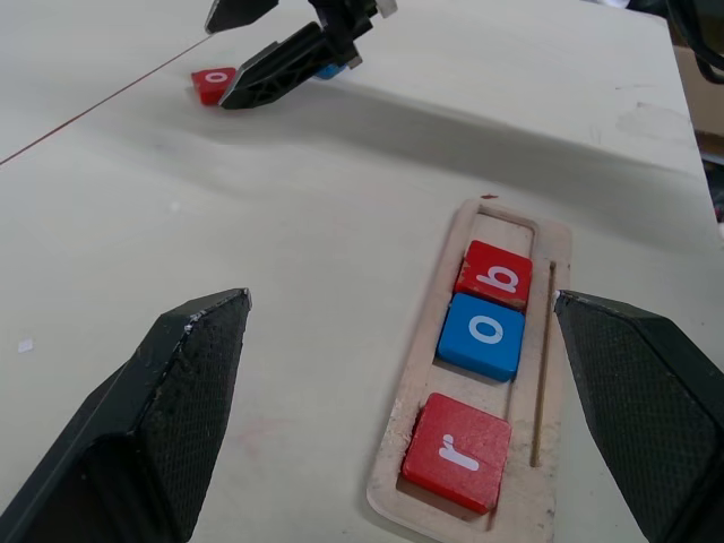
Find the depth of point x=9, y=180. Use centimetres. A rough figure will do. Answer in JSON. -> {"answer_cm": 22}
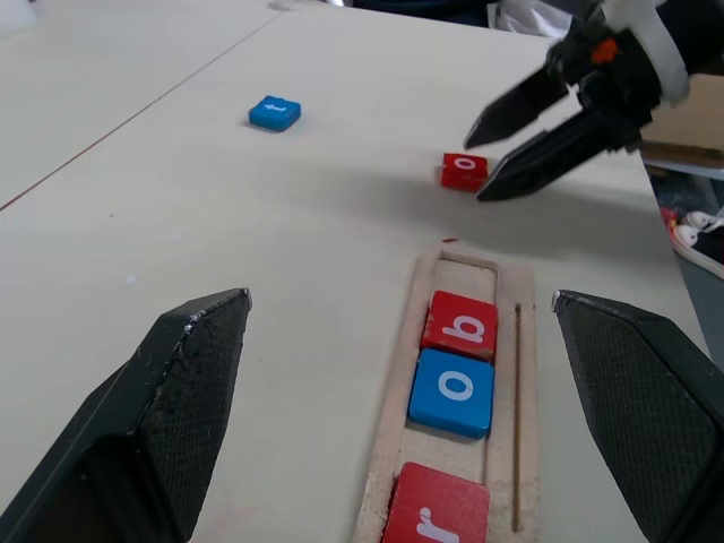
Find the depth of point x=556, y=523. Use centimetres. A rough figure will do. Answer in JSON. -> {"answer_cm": 15}
